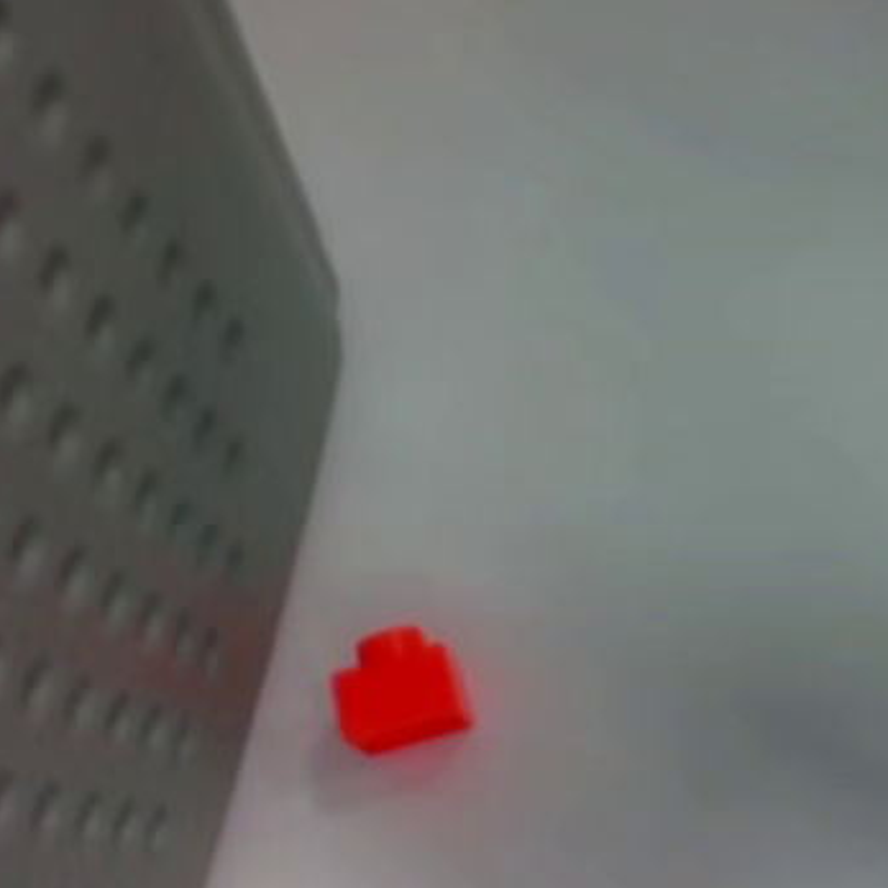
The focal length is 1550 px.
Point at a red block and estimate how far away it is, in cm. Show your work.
Position in the image: (400, 687)
Endpoints: (335, 707), (463, 670)
Span in the image = sqrt((463 - 335)^2 + (707 - 670)^2) = 133 px
True span: about 1.7 cm
Distance = focal length * true span / span in the image = 1550 * 1.7 / 133 = 19.8 cm
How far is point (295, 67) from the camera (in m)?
0.246
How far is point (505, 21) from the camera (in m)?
0.248
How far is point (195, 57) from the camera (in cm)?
14.8
